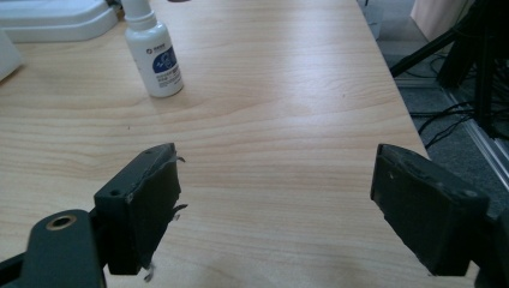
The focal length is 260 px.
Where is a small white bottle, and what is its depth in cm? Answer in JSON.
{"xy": [147, 35], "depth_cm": 17.7}
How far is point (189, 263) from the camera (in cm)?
11.8
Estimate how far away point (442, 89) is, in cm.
117.3
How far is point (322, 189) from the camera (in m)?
0.141
